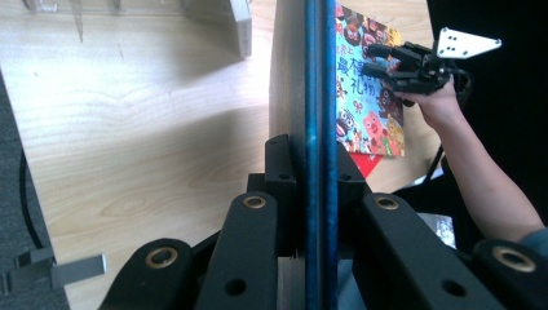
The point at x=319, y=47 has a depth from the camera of 7.9 cm.
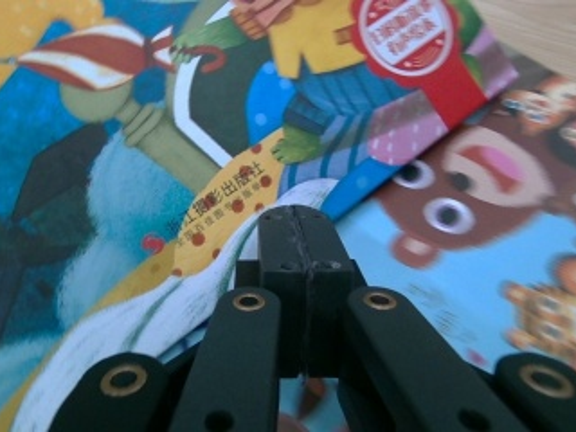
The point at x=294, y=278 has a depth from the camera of 7.5 cm.
